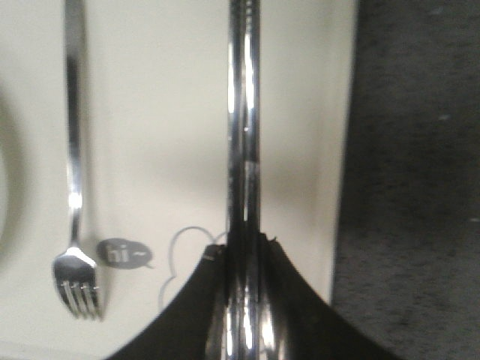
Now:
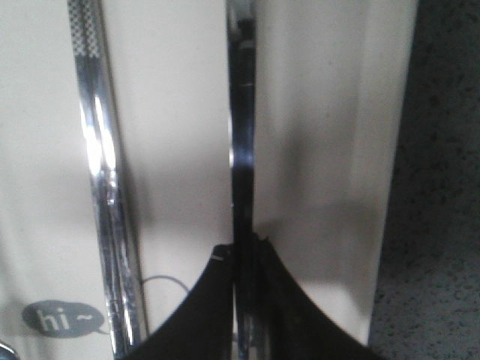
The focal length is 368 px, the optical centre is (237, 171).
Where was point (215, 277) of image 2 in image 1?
on the gripper
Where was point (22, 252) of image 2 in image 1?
[108, 201]
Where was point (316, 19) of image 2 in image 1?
[307, 75]
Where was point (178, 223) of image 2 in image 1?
[211, 191]
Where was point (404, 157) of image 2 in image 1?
[356, 161]
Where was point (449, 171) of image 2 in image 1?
[384, 173]
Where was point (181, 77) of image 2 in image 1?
[226, 100]
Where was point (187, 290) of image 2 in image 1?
[211, 240]
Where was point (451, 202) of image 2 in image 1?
[385, 193]
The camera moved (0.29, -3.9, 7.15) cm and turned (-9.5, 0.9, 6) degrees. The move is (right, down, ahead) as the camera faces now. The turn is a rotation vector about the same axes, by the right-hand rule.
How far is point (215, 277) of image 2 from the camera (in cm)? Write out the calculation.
In image 1: it moves with the camera, so can't triangulate
Estimated depth ≈ 9.1 cm
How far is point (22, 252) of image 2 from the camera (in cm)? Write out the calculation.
In image 1: (108, 201)
Lens distortion: small
With the camera's turn undone = (108, 201) rotated by (9.5, -0.9, -6) degrees = (103, 154)
Parallax in y = 154 - 252 = -98 px
Pixels from centre = 154 - 171 = -17 px
Depth = (focal length × move down - pixels from centre × move ahead) / parallax = (368 × (-3.9) - (-17) × 7.15) / (-98) = (-1435.2 - (-121.55)) / (-98) = -1313.65 / (-98) = 13.4 cm
